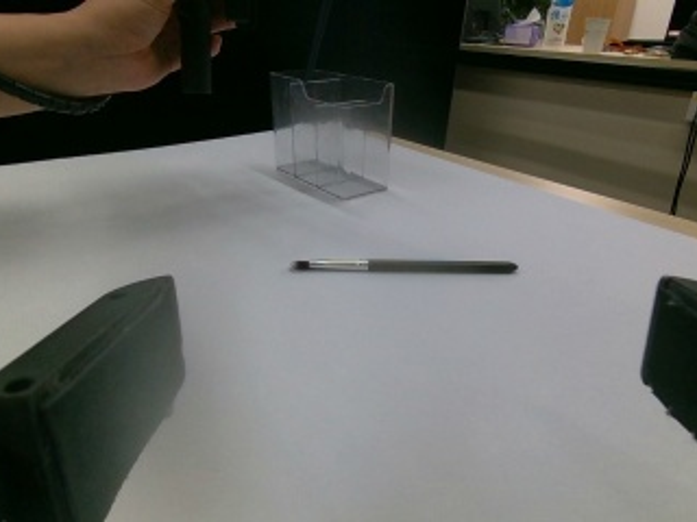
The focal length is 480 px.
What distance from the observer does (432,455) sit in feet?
0.614

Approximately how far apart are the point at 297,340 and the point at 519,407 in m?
0.116

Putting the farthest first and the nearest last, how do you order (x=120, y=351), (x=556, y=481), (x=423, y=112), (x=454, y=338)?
(x=423, y=112)
(x=454, y=338)
(x=556, y=481)
(x=120, y=351)

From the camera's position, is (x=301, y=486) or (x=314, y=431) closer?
(x=301, y=486)

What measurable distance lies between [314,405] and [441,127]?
1259 millimetres

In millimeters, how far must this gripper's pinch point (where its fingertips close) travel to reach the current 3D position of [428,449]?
106

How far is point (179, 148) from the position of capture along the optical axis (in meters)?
0.598

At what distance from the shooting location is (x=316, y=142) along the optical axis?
0.442m

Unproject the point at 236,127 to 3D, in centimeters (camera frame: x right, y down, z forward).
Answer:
(-20.4, -24.5, 87.4)

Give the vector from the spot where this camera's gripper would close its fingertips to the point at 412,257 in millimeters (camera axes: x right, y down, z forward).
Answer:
(33, -9, 228)

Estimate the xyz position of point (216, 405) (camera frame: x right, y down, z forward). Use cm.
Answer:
(-5.8, 6.4, 21.3)

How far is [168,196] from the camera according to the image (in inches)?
17.59

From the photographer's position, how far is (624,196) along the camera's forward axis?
141.3 cm

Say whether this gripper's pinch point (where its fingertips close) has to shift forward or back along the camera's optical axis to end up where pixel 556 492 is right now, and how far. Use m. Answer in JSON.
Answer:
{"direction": "forward", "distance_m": 0.059}

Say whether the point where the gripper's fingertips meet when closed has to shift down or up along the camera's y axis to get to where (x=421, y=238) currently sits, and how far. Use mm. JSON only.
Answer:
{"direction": "up", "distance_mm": 24}

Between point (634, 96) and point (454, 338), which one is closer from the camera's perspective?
point (454, 338)

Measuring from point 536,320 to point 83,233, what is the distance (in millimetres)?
337

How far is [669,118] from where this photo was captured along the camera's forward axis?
1.259 m

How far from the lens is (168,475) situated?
0.597 ft

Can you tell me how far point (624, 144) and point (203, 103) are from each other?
1.201 m

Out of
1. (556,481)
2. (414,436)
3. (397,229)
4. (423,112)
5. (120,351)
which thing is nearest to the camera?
(120,351)

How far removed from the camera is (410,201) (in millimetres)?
439

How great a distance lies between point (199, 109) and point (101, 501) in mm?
838

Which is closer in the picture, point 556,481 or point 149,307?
point 149,307

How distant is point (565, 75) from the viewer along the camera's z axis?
1.389m

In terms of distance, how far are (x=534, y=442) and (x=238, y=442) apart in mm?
122

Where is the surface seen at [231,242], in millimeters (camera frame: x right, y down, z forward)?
(-87, -14, 360)
